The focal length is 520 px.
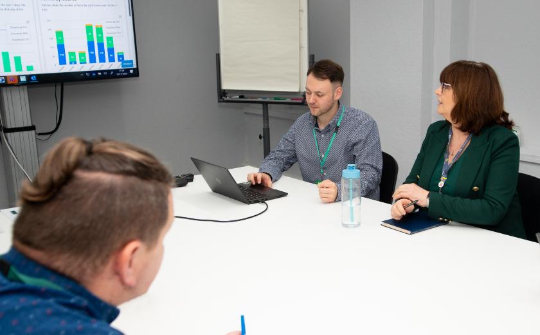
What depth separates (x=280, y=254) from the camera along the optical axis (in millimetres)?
1692

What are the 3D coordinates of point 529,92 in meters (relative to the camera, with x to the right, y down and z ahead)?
(1.48, -0.43, 2.94)

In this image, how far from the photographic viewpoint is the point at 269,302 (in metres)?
1.38

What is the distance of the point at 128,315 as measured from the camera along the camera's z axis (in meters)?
1.34

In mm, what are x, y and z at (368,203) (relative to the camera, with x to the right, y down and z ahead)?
(424, 156, 2219)

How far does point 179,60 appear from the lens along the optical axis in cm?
456

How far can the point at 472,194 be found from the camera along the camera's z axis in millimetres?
1982

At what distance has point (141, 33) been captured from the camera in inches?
169

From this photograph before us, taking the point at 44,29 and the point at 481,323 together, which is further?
the point at 44,29

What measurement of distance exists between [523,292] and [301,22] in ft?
8.46

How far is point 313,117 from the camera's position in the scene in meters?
2.79

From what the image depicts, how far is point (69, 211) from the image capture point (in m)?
0.71

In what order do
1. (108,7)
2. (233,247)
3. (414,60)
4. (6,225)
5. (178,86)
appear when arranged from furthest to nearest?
(178,86), (108,7), (414,60), (6,225), (233,247)

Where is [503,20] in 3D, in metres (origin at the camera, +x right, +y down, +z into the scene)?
(1.35, -0.85, 3.00)

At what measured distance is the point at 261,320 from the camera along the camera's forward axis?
1.29 meters

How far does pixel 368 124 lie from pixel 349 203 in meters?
0.71

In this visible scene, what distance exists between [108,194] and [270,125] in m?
4.00

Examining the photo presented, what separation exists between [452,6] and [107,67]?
2.40m

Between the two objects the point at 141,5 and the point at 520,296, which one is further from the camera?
the point at 141,5

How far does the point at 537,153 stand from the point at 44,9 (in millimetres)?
3209

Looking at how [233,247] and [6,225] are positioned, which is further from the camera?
[6,225]

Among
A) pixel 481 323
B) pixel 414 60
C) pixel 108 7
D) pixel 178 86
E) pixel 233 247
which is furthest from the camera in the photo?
pixel 178 86

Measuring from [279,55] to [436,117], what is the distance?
1178 millimetres
